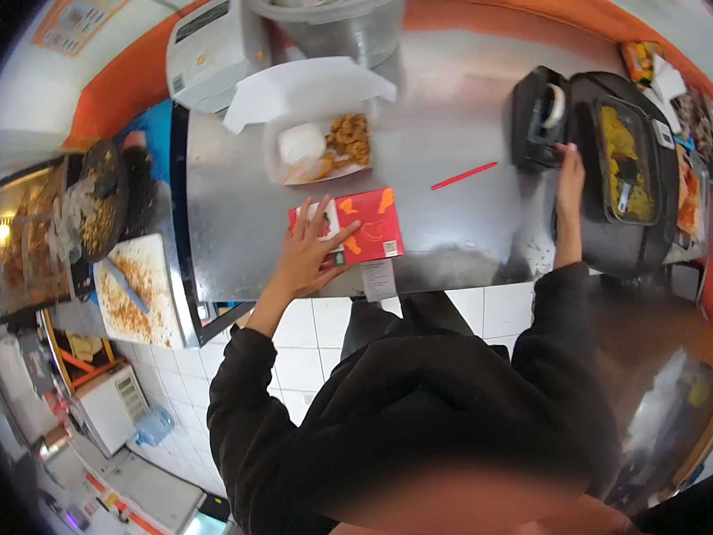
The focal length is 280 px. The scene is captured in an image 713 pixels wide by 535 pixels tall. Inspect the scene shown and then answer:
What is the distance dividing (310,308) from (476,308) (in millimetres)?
872

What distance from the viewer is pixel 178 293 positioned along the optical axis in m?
0.58

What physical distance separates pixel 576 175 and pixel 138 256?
97.5cm

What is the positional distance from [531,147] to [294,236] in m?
0.45

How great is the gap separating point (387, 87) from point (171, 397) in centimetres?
262.3

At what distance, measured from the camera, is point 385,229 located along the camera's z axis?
0.43 m

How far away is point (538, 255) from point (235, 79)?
67.9cm

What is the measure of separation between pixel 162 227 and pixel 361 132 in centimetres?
52.9

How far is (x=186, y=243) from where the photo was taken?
21.89 inches

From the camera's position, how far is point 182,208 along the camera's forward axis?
539 millimetres

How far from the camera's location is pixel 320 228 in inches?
17.42

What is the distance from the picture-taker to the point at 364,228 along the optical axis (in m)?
0.43

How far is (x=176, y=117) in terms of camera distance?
20.02 inches

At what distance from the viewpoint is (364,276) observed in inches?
20.11

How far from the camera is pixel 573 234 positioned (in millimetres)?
315

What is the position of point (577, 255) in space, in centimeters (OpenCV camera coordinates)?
(33.5, -1.7, 31.9)

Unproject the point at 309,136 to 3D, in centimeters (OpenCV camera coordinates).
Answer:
(-8.5, -22.7, 43.6)

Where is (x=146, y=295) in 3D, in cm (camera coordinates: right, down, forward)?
(-57.3, 7.9, 58.1)
